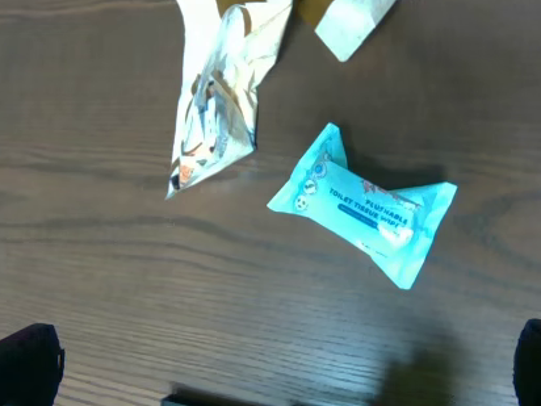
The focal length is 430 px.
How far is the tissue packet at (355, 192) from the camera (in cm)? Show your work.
Physical span ≈ 11.7 cm
Edges: (301, 160), (432, 239)
Span in pixels = sqrt((432 - 301)^2 + (239 - 160)^2) = 153 px
Distance from the camera = focal length * physical span / span in pixels = 430 * 11.7 / 153 = 32.9 cm
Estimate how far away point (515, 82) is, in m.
0.340
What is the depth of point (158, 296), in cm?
40.4
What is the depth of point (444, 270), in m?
0.332
